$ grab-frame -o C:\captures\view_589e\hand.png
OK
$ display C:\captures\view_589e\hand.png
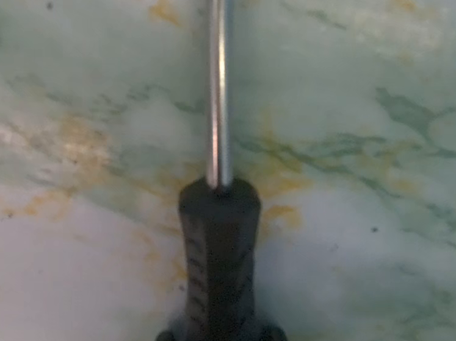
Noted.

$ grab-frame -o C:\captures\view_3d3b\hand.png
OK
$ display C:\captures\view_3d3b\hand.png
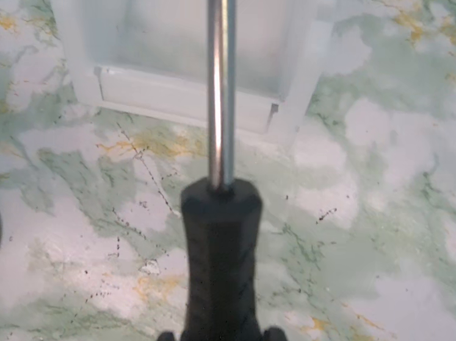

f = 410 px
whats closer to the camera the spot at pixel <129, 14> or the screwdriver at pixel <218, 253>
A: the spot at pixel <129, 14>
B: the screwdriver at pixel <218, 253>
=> B
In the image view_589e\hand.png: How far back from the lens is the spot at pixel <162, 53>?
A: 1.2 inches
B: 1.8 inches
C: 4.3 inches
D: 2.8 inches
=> D
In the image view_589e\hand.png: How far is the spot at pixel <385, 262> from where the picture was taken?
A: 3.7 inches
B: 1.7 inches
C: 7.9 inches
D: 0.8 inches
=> A
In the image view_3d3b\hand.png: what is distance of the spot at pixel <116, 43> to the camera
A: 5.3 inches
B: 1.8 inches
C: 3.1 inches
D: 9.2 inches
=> D
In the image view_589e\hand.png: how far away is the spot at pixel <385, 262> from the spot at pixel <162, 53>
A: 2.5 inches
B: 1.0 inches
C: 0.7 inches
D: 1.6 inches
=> A
